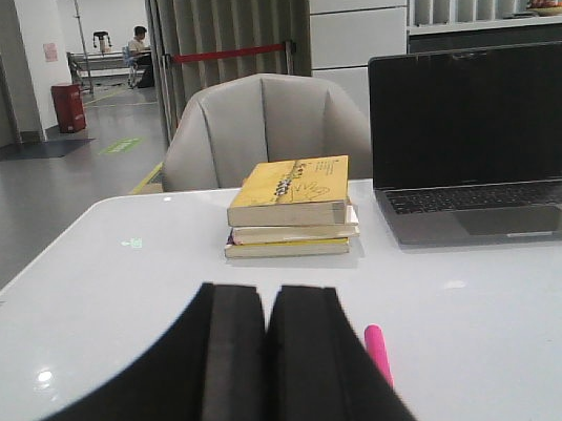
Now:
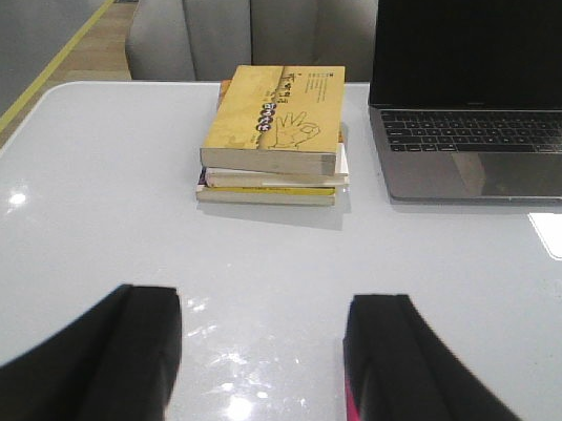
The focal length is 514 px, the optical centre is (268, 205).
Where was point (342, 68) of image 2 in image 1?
[346, 157]
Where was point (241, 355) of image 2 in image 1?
hidden
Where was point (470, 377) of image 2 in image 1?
on the gripper
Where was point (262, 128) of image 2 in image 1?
[279, 194]
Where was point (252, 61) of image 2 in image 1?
hidden
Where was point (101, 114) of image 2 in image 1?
[140, 213]
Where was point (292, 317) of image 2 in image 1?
hidden
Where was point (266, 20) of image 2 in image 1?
[280, 150]
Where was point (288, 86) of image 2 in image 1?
[300, 170]
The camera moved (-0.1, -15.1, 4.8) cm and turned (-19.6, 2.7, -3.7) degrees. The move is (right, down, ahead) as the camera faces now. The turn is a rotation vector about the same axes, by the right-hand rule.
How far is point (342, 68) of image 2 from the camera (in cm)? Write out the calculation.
Same point in image 1: (346, 157)
Lens distortion: small
Without the rotation = (346, 157) rotated by (19.6, -2.7, 3.7) degrees = (337, -28)
Shift in y = -28 - 68 = -96 px
Pixels from centre = -28 - 205 = -233 px
Depth = (focal length * move down - pixels from centre * move ahead) / shift = (514 * (-15.1) - (-233) * 4.8) / (-96) = (-7761.4 - (-1118.4)) / (-96) = -6643 / (-96) = 69.2 cm
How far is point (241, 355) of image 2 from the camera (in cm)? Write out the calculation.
Same point in image 1: hidden, so can't triangulate
Depth by eye ~ 41.7 cm
